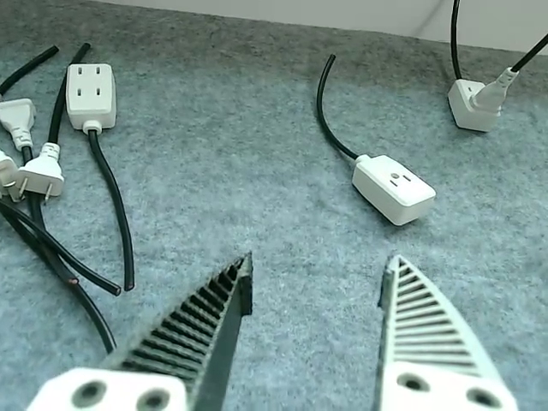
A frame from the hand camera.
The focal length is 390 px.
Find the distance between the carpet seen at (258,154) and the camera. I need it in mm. 277 mm.
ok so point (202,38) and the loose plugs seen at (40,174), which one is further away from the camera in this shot Point (202,38).
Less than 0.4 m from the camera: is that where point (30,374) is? Yep.
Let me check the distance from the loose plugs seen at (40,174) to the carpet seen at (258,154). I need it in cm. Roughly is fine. 14 cm.
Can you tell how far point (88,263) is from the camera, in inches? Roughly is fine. 8 in.
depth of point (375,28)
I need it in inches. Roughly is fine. 16 in.
